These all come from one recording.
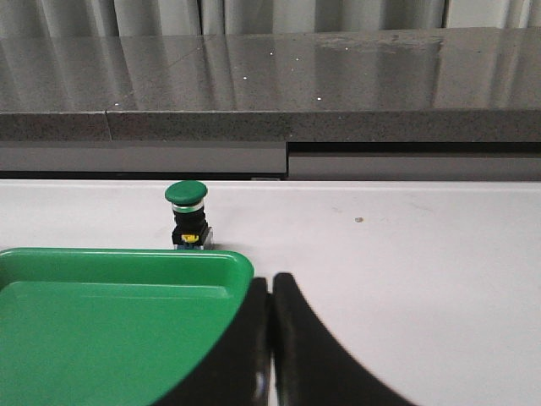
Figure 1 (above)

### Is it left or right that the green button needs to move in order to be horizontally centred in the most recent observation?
right

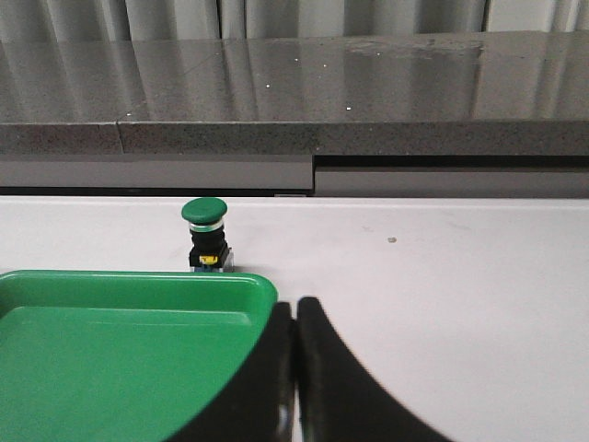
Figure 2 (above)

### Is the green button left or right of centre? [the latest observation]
left

